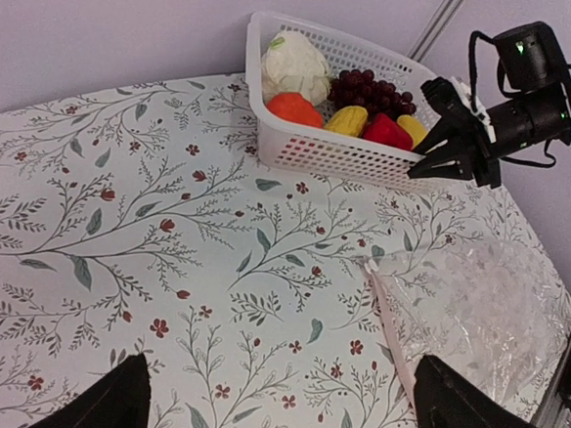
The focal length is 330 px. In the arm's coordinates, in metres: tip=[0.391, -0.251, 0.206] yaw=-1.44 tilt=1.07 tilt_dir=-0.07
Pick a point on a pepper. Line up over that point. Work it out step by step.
Pepper: at (348, 122)
Spot straight below the gripper: (202, 392)
Offset right in the picture ≈ 0.149 m
Offset up in the picture ≈ 0.331 m
Picture right, in the arm's axes = (cos(yaw), sin(yaw)) = (cos(-1.44), sin(-1.44)) = (0.130, -0.991)
Picture up, in the arm's axes = (-sin(yaw), cos(yaw)) = (0.991, 0.130)
Move = offset right × picture right + offset up × picture up = 0.149 × (0.130, -0.991) + 0.331 × (0.991, 0.130) = (0.347, -0.105) m
New position = tip + move = (0.391, -0.251) + (0.347, -0.105) = (0.738, -0.356) m
Distance to move = √(0.347² + (-0.105)²) = 0.363 m
Lined up before moving (within 0.02 m)? 0.363 ≥ 0.02, so no
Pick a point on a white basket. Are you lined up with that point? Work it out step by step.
White basket: at (294, 147)
Spot straight below the gripper: (202, 392)
Offset right in the picture ≈ 0.067 m
Offset up in the picture ≈ 0.251 m
Picture right, in the arm's axes = (cos(yaw), sin(yaw)) = (cos(-1.44), sin(-1.44)) = (0.130, -0.991)
Picture up, in the arm's axes = (-sin(yaw), cos(yaw)) = (0.991, 0.130)
Move = offset right × picture right + offset up × picture up = 0.067 × (0.130, -0.991) + 0.251 × (0.991, 0.130) = (0.257, -0.034) m
New position = tip + move = (0.391, -0.251) + (0.257, -0.034) = (0.648, -0.285) m
Distance to move = √(0.257² + (-0.034)²) = 0.259 m
Lined up (within 0.02 m)? 0.259 ≥ 0.02, so no
